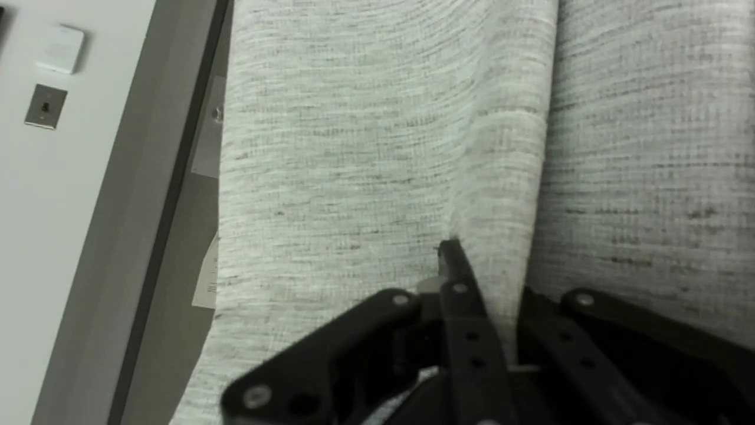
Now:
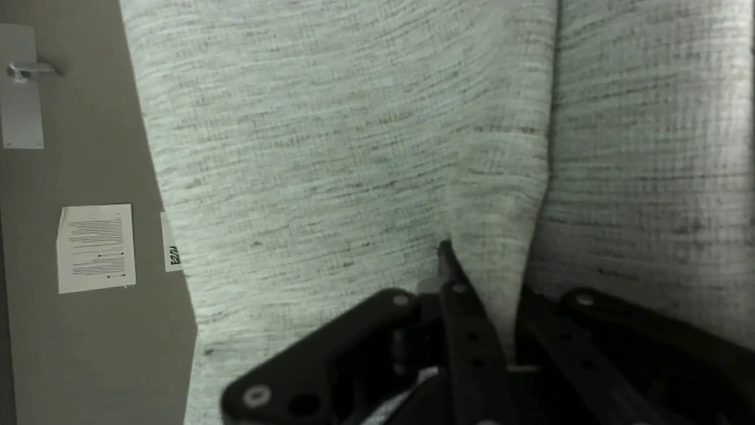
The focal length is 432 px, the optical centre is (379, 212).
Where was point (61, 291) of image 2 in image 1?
[193, 304]
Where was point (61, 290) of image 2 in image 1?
[193, 303]
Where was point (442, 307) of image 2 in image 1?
on the gripper
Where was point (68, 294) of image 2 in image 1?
[197, 307]
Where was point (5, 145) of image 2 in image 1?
[192, 170]
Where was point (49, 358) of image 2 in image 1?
[165, 364]
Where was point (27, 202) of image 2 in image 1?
[192, 221]
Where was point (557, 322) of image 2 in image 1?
on the gripper
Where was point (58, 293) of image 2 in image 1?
[190, 305]
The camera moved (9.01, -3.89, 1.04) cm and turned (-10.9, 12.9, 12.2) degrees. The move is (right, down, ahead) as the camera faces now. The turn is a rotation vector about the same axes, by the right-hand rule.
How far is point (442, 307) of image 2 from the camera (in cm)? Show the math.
Match in image 1: it moves with the camera, so can't triangulate
Depth by eye ≈ 11.7 cm
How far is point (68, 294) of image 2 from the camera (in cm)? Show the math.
Match in image 1: (197, 307)
Lens distortion: small
Corrected for the turn = (197, 307) rotated by (10.9, -12.9, -12.2) degrees = (97, 280)
Disparity in x = 97 − 68 = 29 px
Pixels from centre = 97 − 379 = -282 px
Depth = (focal length × move right − pixels from centre × move ahead) ÷ disparity = (432 × 9.01 − (-282) × 1.04) ÷ 29 = (3892.32 − (-293.28)) ÷ 29 = 4185.6 ÷ 29 = 144.3 cm
